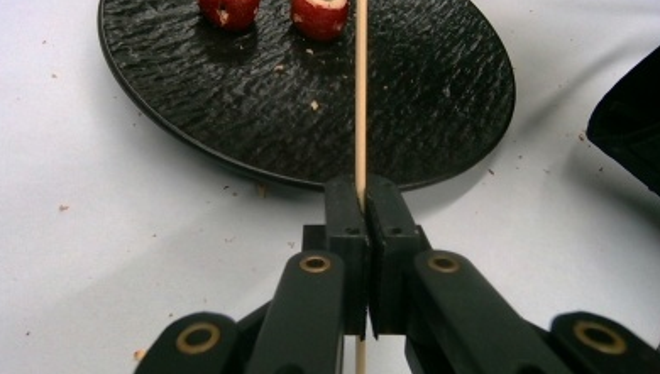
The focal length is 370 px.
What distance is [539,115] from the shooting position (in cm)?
22.2

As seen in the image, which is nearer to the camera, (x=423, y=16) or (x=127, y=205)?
(x=127, y=205)

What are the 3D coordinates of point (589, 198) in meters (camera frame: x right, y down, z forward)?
(0.135, 0.006, 0.193)

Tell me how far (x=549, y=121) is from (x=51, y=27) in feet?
0.897

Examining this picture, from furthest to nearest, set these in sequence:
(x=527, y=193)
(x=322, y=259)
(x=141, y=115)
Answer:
(x=527, y=193) > (x=141, y=115) > (x=322, y=259)

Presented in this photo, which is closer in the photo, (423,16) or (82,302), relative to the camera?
(82,302)

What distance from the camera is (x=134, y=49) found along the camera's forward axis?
15.1 cm

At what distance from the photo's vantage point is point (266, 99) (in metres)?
0.165

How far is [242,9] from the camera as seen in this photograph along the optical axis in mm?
178

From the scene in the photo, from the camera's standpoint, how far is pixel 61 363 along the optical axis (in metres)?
0.106

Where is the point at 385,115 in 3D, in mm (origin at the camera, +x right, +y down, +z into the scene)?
(26, -34, 177)

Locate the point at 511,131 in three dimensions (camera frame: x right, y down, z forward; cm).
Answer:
(10.2, -3.2, 20.9)

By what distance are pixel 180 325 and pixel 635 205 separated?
0.233m

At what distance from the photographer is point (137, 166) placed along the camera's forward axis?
14.5 cm

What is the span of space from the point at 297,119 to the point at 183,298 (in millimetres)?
85

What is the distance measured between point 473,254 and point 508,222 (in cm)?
2.9

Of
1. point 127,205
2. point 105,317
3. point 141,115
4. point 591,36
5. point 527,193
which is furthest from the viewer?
point 591,36

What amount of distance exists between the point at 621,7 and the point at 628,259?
27.9cm

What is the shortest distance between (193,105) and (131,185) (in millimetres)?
40

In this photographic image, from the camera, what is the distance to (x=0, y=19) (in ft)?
0.556

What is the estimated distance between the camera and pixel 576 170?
8.00 inches

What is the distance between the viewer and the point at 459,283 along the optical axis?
65mm

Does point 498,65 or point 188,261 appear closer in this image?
point 188,261
